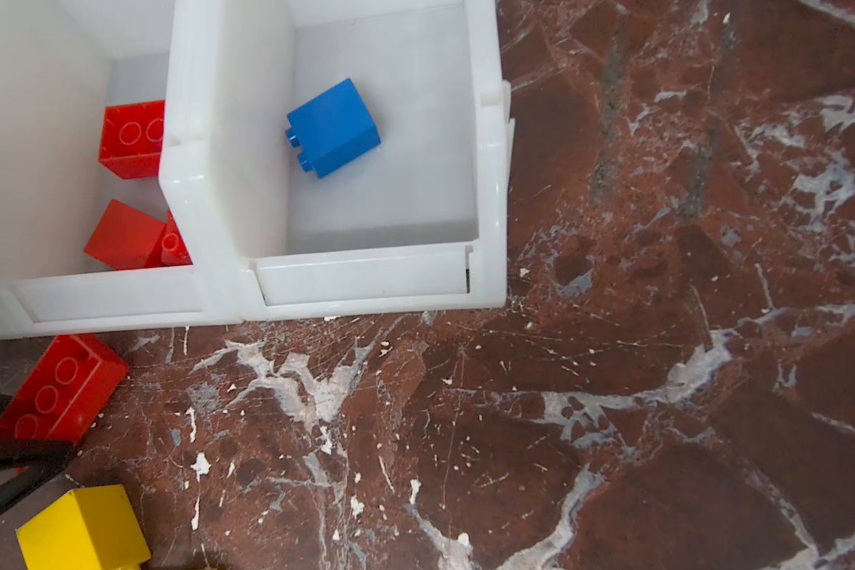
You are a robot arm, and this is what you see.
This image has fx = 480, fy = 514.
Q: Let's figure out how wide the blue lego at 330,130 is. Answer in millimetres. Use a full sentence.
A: A grasp on the blue lego at 330,130 requires a jaw opening of about 39 mm.
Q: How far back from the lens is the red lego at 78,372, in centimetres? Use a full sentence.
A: From where the picture was taken, the red lego at 78,372 is about 23.9 cm away.
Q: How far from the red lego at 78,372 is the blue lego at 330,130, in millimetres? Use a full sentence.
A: The distance from the blue lego at 330,130 to the red lego at 78,372 is 170 mm.
